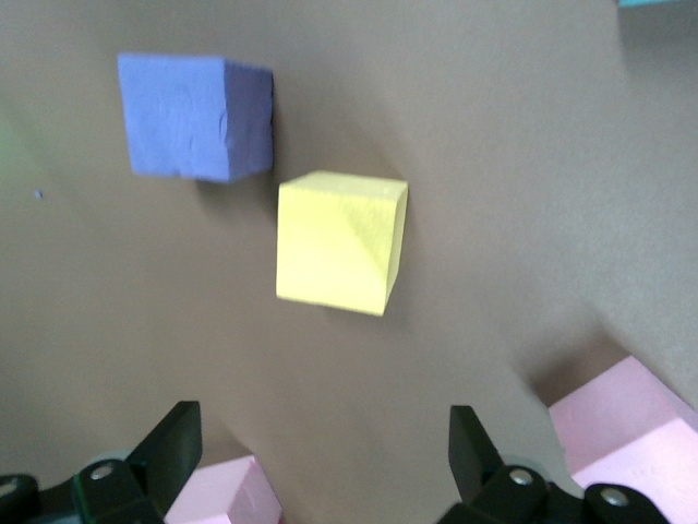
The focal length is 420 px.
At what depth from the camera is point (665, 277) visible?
237 mm

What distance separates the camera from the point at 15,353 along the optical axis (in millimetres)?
386

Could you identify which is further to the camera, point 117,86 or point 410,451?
point 410,451

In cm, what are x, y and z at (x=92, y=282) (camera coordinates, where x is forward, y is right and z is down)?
(33.7, -20.9, 1.2)

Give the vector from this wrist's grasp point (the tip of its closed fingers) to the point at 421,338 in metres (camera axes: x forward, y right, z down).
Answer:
(0.121, 0.057, -0.014)

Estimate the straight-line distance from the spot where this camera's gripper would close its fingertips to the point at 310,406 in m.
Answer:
0.170

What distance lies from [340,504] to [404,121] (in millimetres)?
306

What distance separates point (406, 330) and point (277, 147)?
5.72 inches

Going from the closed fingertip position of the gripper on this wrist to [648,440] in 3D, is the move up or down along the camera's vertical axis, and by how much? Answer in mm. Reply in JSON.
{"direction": "down", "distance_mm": 25}

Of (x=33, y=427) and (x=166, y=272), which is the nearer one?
(x=166, y=272)

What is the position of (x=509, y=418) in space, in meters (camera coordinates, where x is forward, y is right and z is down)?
(0.289, 0.108, 0.104)

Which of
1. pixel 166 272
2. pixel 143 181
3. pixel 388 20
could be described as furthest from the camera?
pixel 166 272

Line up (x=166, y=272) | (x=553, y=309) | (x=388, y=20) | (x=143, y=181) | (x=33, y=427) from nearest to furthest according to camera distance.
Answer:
(x=388, y=20) → (x=553, y=309) → (x=143, y=181) → (x=166, y=272) → (x=33, y=427)

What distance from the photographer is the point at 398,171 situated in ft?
0.829

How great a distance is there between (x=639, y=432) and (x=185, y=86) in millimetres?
285

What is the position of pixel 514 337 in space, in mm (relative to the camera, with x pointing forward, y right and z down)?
(270, 103, 45)

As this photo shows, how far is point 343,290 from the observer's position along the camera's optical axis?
0.713ft

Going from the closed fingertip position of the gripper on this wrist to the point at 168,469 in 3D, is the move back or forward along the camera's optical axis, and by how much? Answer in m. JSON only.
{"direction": "back", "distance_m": 0.040}

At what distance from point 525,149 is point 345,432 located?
0.238 m

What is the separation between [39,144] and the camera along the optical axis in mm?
305

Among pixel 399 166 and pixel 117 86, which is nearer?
pixel 399 166

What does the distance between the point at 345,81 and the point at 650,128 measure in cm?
16.4

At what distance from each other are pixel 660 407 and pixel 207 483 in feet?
1.060

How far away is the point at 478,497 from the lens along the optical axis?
0.096m

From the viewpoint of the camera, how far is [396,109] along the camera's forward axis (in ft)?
0.791

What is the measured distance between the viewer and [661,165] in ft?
0.720

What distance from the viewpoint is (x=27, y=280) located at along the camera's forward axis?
1.157 feet
